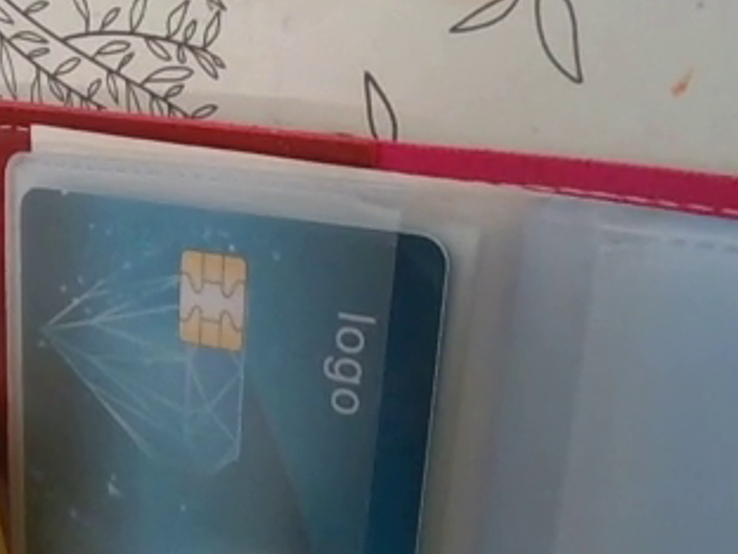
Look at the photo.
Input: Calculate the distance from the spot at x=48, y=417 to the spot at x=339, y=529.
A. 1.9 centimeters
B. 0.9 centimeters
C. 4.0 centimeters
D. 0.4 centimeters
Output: C
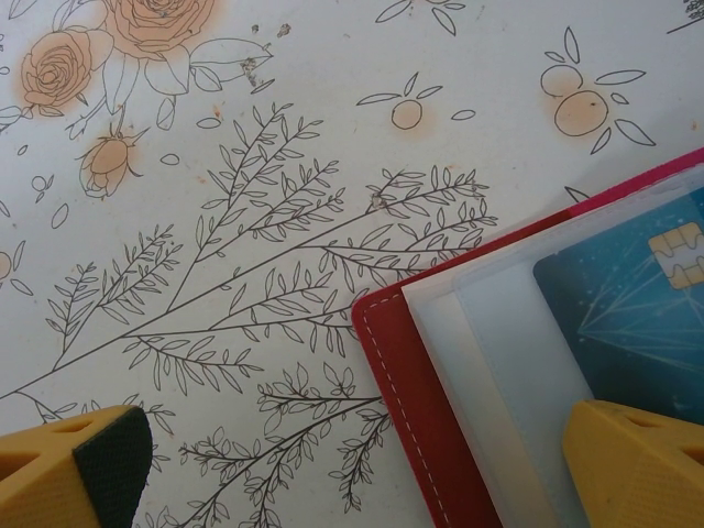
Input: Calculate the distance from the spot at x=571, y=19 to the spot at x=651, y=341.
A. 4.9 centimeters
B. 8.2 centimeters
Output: B
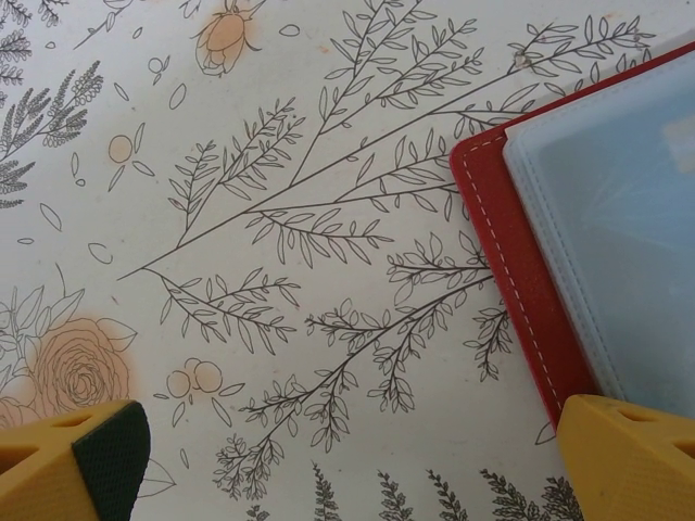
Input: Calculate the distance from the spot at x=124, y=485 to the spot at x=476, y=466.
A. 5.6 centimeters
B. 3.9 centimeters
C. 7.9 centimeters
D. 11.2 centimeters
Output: C
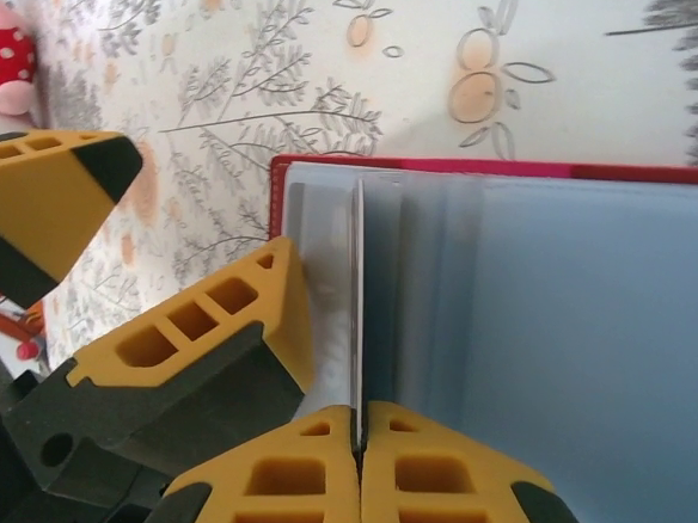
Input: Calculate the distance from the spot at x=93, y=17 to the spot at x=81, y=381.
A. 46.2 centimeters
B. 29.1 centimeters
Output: B
